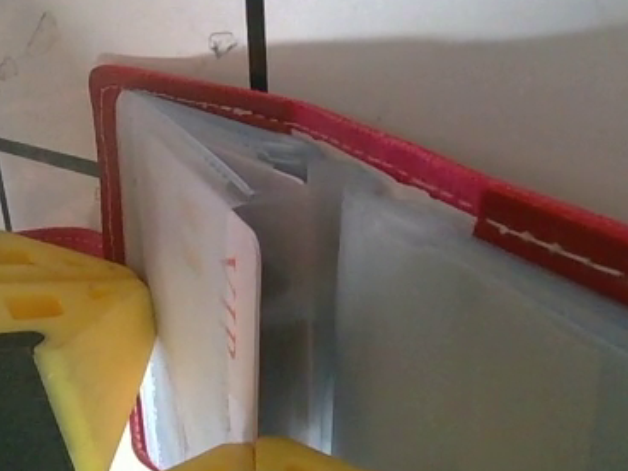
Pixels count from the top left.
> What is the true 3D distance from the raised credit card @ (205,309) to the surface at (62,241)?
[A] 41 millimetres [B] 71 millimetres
B
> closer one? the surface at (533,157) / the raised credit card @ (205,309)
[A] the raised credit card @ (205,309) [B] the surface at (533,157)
B
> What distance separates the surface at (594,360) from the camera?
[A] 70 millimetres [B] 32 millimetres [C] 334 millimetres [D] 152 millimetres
A
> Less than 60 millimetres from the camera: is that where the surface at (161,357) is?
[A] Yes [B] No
B
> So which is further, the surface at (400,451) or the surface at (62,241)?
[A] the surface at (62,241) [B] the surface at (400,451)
A
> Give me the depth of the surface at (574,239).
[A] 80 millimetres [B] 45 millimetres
A
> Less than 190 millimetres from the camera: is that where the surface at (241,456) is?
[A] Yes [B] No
A
